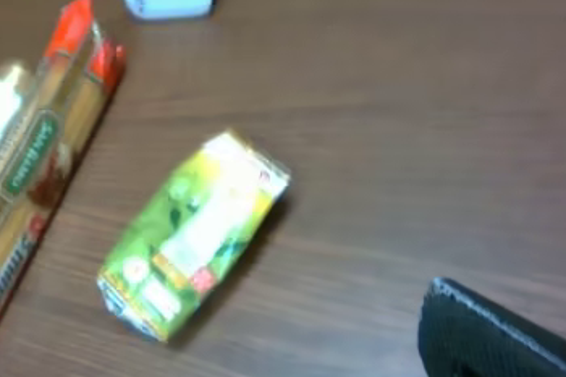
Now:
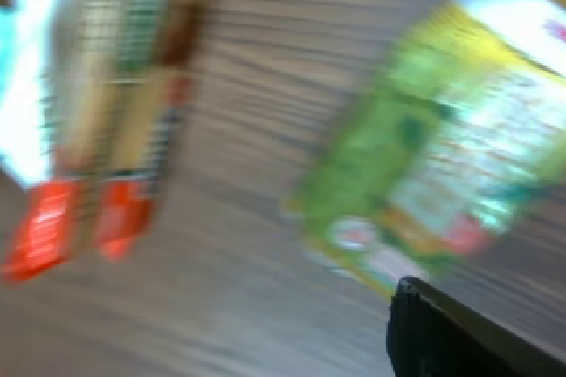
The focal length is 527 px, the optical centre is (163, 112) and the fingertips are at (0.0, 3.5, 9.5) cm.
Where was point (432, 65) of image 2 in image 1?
[188, 182]
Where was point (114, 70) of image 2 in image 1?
[1, 189]
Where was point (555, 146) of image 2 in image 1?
[245, 219]
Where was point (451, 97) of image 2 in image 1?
[197, 200]
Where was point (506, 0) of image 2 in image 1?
[221, 144]
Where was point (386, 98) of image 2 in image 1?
[164, 199]
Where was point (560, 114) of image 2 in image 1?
[245, 201]
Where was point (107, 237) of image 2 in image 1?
out of view
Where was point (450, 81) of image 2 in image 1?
[196, 187]
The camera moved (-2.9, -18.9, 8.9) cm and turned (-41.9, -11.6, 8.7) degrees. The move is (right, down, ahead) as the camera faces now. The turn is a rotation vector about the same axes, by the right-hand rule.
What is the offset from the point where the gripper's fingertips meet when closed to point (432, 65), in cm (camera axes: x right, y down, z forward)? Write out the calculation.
Same point in image 1: (188, 182)
Lens distortion: small
With the camera's turn undone = (188, 182) rotated by (41.9, 11.6, -8.7) degrees = (297, -270)
Shift in y = -270 - 65 = -335 px
Pixels from centre = -270 - 112 = -382 px
Depth = (focal length · move down - pixels from centre · move ahead) / shift = (527 · (-18.9) - (-382) · 8.9) / (-335) = (-9960.3 - (-3399.8)) / (-335) = -6560.5 / (-335) = 19.6 cm
Right of the camera = (x - centre x) · depth / focal length = (432 - 163) · 19.6 / 527 = 10.0 cm
Down from the camera = (y - centre y) · depth / focal length = (65 - 112) · 19.6 / 527 = -1.7 cm
Offset = (right, down, depth) - fingertips = (10.0, -1.7, 19.6) - (0.0, 3.5, 9.5) = (10.0, -5.2, 10.1) cm
Would the fingertips close on that exact spot? no
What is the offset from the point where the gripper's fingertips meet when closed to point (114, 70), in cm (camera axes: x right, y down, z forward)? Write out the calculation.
Same point in image 1: (1, 189)
Lens distortion: small
With the camera's turn undone = (1, 189) rotated by (41.9, 11.6, -8.7) degrees = (82, -211)
Shift in y = -211 - 70 = -281 px
Pixels from centre = -211 - 112 = -323 px
Depth = (focal length · move down - pixels from centre · move ahead) / shift = (527 · (-18.9) - (-323) · 8.9) / (-281) = (-9960.3 - (-2874.7)) / (-281) = -7085.6 / (-281) = 25.2 cm
Right of the camera = (x - centre x) · depth / focal length = (114 - 163) · 25.2 / 527 = -2.3 cm
Down from the camera = (y - centre y) · depth / focal length = (70 - 112) · 25.2 / 527 = -2.0 cm
Offset = (right, down, depth) - fingertips = (-2.3, -2.0, 25.2) - (0.0, 3.5, 9.5) = (-2.3, -5.5, 15.7) cm
Would the fingertips close on that exact spot? no
